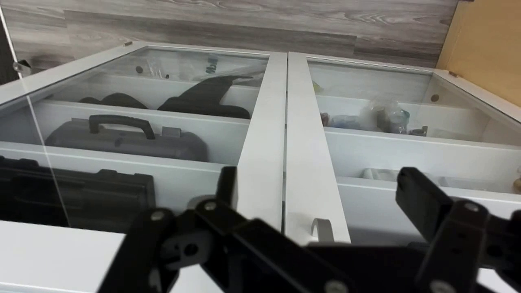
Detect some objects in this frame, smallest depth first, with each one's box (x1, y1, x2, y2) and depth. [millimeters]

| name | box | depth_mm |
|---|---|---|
| dark gray tool case | [0, 156, 155, 233] | 469 |
| white glass-door cabinet | [0, 42, 287, 292] | 628 |
| dark gray tool case | [45, 115, 208, 162] | 639 |
| clear plastic container | [440, 177, 513, 193] | 685 |
| clear plastic container | [362, 168, 440, 185] | 694 |
| black curved object | [158, 97, 250, 119] | 837 |
| black curved object | [79, 92, 147, 109] | 867 |
| white glass-door cabinet | [285, 52, 521, 245] | 891 |
| clear plastic bag | [321, 113, 361, 129] | 900 |
| clear plastic bag | [360, 100, 410, 134] | 904 |
| black curved object | [179, 76, 251, 105] | 926 |
| brown cardboard panel | [438, 0, 521, 106] | 1005 |
| clear plastic bag | [102, 56, 165, 78] | 1050 |
| clear plastic bag | [192, 64, 266, 84] | 1176 |

